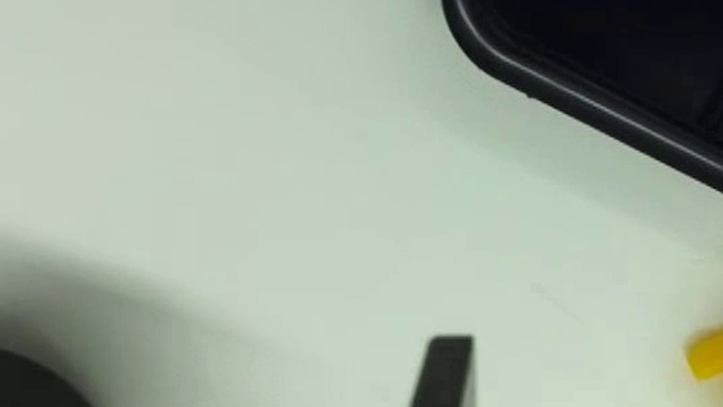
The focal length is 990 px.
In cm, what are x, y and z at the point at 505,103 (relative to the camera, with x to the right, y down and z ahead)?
(5.4, -3.8, 37.3)

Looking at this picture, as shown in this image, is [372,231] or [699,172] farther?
[372,231]

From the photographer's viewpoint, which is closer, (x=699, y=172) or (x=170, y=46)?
(x=699, y=172)

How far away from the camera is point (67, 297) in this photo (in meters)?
0.398

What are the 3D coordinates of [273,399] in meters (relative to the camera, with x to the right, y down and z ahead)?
(-0.034, 0.077, 0.403)

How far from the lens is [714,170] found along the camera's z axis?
1.136ft

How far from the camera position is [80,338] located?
401 mm

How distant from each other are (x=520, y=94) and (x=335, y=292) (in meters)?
0.104

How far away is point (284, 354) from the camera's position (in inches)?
15.69

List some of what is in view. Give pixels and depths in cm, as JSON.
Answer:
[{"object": "white table", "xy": [216, 75], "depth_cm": 37.8}]

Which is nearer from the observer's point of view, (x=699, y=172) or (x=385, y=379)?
(x=699, y=172)

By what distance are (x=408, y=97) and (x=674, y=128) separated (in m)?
0.099

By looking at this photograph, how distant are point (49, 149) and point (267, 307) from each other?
96 millimetres

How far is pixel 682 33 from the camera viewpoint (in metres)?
0.363

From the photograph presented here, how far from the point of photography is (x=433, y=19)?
36.9cm

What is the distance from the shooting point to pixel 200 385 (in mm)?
403

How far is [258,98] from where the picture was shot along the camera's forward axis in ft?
1.242

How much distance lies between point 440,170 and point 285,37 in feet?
0.242
